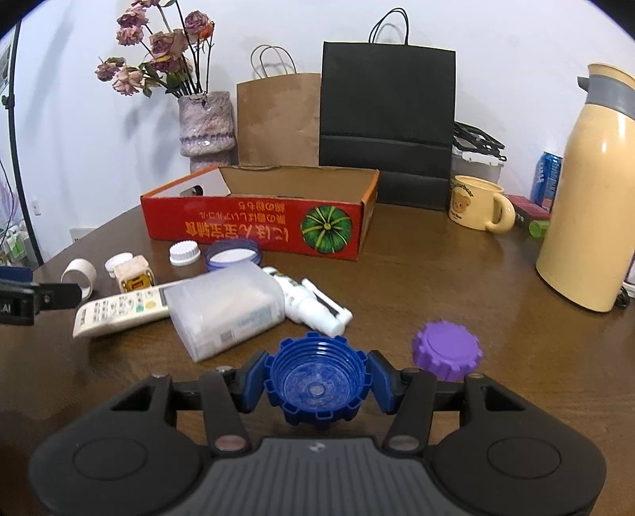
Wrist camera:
(1) Give the depth of the red box seen at 254,226 relative to the camera.
Solution: About 34.8 centimetres from the camera.
(2) What's the depth of the blue cap seen at 315,381 in this frame?
Solution: About 13.1 centimetres.
(3) depth from camera for the counter seen at 456,278
Solution: I'd estimate 31.4 centimetres.
(4) what's the real distance the blue cap seen at 315,381 to the red box seen at 254,226
Solution: Around 25.8 centimetres.
(5) Which is at a greater distance from the camera, the spot at pixel 353,46 or the purple cap seen at 446,349?
Solution: I think the spot at pixel 353,46.
(6) How far into the scene is the spot at pixel 268,155, counting from the camera?
Solution: About 59.6 centimetres from the camera.
